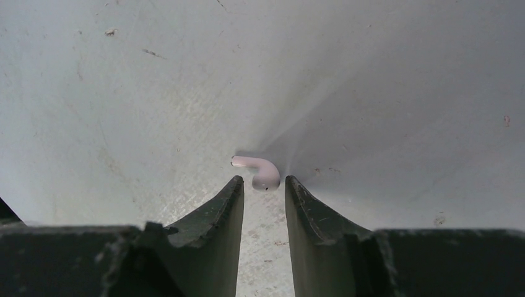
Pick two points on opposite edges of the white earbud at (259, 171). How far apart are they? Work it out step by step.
Actual size ~ 2.6 cm
Opposite edges: (245, 156), (276, 189)
Size in the image = sqrt((276 - 245)**2 + (189 - 156)**2) = 45 px
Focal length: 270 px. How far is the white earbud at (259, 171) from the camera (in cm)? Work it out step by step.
Distance from the camera = focal length * actual size / size in the image = 270 * 2.6 / 45 = 15.6 cm
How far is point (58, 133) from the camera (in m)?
0.209
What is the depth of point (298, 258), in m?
0.097
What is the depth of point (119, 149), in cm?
19.0
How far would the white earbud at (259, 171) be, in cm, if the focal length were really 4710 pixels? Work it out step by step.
Distance from the camera = focal length * actual size / size in the image = 4710 * 2.6 / 45 = 272.1 cm
